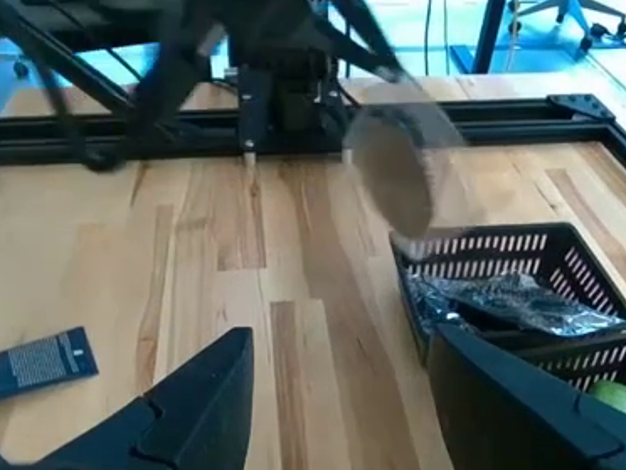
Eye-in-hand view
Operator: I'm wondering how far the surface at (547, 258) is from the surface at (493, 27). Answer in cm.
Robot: ~241.9 centimetres.
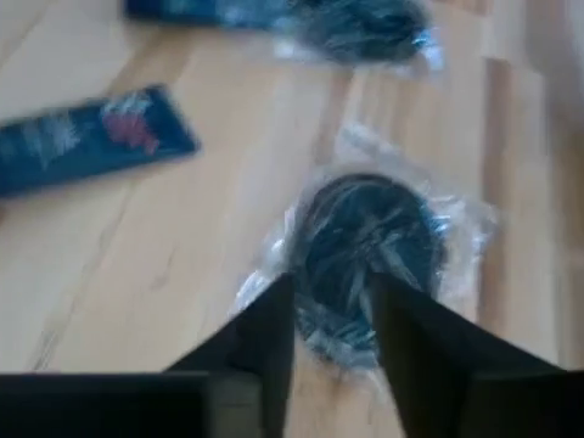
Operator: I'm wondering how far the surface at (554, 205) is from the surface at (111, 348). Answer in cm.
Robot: ~24.4 centimetres.
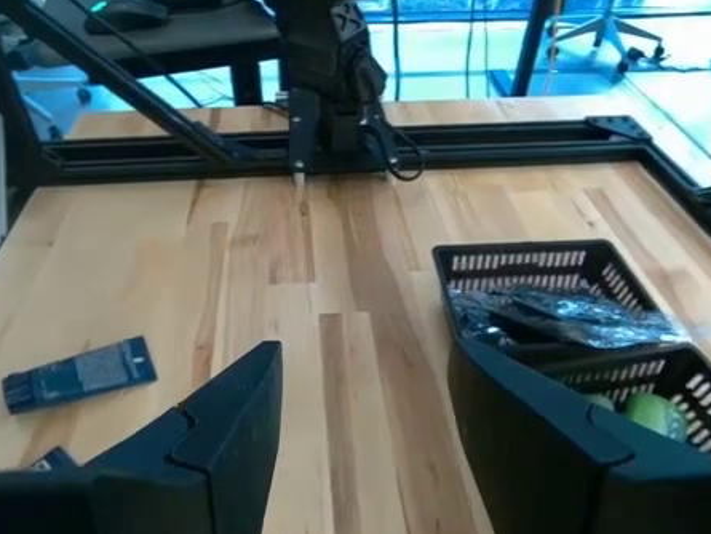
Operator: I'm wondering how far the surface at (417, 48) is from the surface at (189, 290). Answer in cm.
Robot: ~309.6 centimetres.
